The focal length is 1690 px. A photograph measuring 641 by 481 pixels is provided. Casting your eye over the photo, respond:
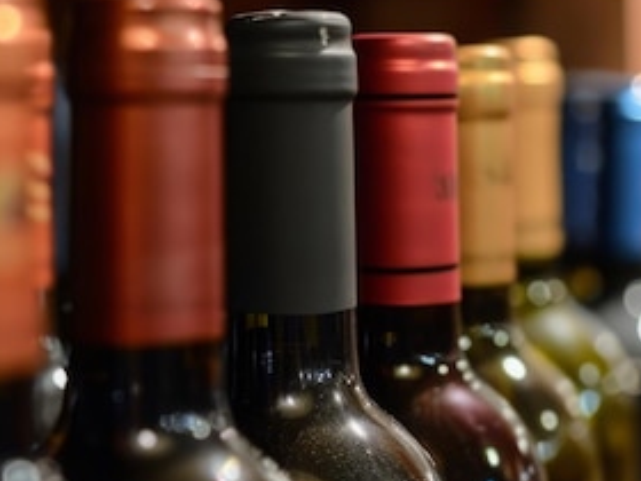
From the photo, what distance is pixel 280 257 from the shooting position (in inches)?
19.2

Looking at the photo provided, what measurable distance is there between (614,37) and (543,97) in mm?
350

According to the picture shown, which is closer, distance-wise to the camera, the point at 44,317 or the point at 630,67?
the point at 44,317

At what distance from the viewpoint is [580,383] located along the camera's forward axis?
0.83 m

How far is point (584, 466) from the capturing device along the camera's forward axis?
738 millimetres

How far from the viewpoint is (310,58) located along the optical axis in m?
0.47

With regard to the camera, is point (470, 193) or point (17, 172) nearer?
point (17, 172)

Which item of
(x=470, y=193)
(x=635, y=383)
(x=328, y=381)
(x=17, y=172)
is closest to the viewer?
(x=17, y=172)

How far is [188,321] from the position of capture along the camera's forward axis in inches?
16.5

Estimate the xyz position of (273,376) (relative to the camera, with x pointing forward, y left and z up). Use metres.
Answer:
(0.52, 0.01, -0.04)

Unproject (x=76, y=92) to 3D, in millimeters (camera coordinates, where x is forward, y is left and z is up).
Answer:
(408, 58, 35)

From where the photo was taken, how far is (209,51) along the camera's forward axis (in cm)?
41

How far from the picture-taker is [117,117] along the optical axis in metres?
0.41

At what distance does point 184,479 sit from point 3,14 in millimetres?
145

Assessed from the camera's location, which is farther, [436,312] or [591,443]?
[591,443]

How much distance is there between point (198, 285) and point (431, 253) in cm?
16

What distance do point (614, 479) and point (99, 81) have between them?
489 millimetres

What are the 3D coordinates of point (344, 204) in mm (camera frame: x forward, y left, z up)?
(492, -7, 10)

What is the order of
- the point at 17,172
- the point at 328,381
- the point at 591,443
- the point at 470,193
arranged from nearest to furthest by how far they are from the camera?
the point at 17,172, the point at 328,381, the point at 470,193, the point at 591,443

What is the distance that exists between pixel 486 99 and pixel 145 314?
0.79ft

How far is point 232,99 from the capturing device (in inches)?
18.9

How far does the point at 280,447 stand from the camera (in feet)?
1.70

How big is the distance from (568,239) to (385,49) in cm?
38
